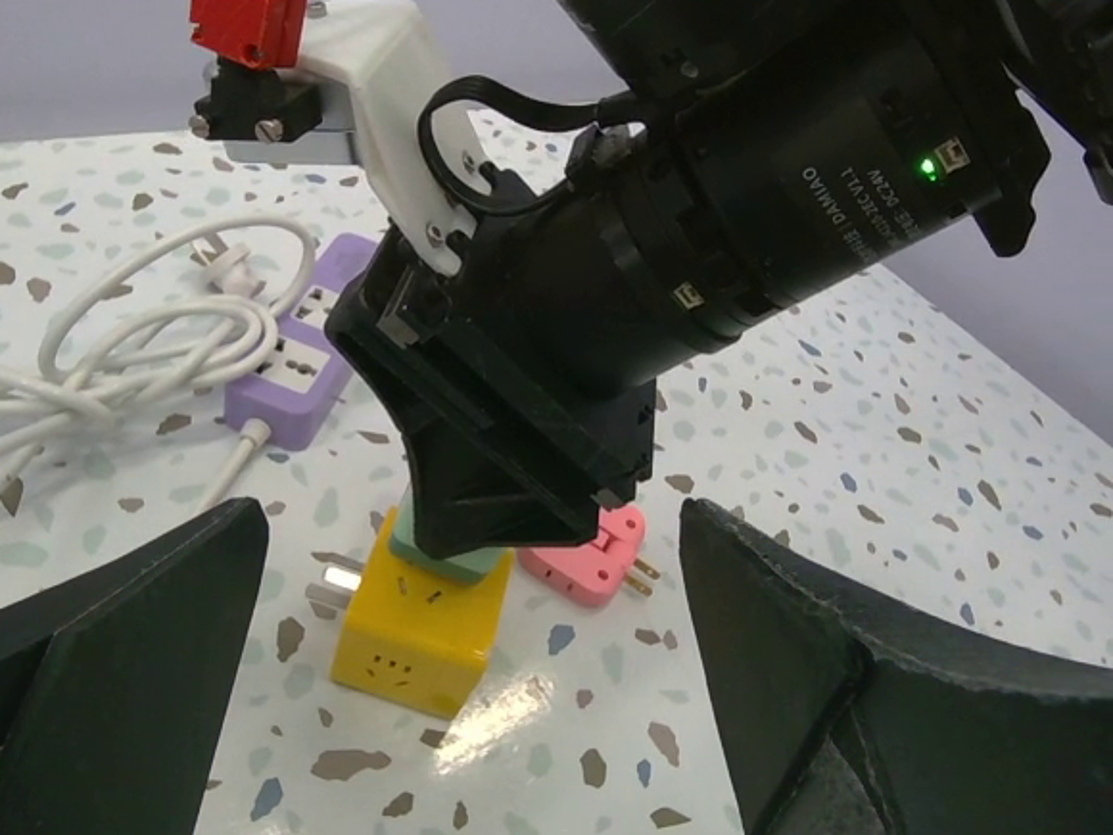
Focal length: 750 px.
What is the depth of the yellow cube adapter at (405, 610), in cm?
29.3
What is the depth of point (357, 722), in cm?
31.3
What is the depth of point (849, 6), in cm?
13.6
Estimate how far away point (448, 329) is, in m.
0.176
